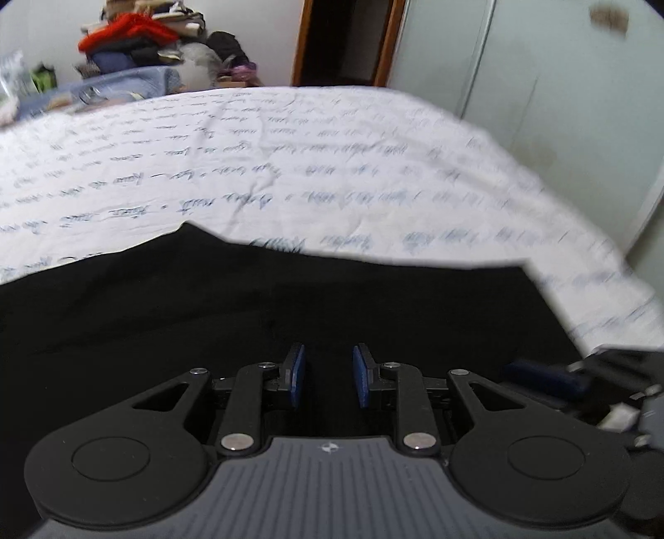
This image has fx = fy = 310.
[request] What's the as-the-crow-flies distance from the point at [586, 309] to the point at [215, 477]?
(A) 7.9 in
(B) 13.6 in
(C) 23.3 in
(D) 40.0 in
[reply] B
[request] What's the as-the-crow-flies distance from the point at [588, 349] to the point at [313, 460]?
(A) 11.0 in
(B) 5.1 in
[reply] A
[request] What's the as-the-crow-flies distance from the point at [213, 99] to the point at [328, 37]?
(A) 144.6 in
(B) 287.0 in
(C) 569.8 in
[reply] A
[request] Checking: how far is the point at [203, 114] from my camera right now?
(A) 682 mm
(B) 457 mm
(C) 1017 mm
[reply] B
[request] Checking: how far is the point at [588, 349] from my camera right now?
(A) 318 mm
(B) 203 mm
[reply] B
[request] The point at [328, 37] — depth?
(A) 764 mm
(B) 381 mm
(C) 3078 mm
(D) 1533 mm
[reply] C
